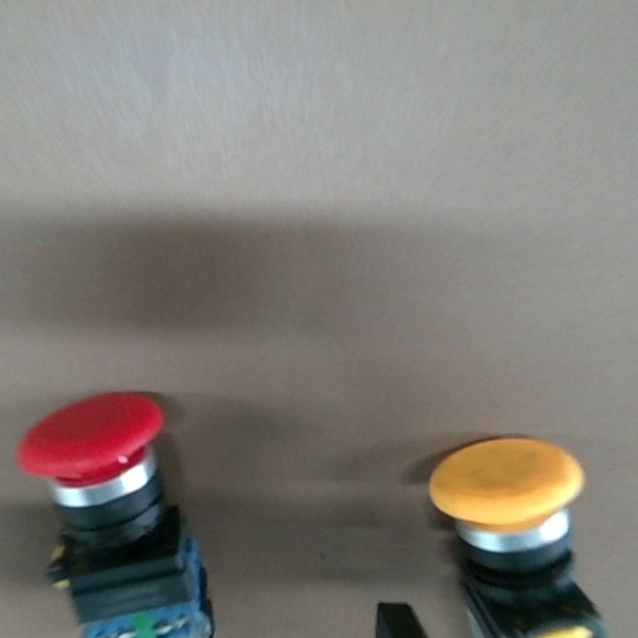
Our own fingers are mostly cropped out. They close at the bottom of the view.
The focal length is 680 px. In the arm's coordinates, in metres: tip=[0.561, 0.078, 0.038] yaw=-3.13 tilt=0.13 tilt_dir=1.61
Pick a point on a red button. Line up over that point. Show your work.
Red button: pixel (90, 441)
Spot straight below the gripper: (187, 571)
Gap right in the picture ≈ -0.024 m
Gap up in the picture ≈ 0.038 m
Picture right, in the arm's axes = (cos(yaw), sin(yaw)) = (cos(-3.13), sin(-3.13)) = (-1.000, -0.012)
Picture up, in the arm's axes = (-sin(yaw), cos(yaw)) = (0.012, -1.000)
Move = gap right · picture right + gap up · picture up = -0.024 · (-1.000, -0.012) + 0.038 · (0.012, -1.000) = (0.024, -0.038) m
New position = tip + move = (0.561, 0.078) + (0.024, -0.038) = (0.585, 0.040) m
Distance to move = √(0.024² + (-0.038)²) = 0.045 m
Lined up before the move (within 0.02 m)? 0.045 ≥ 0.02, so no
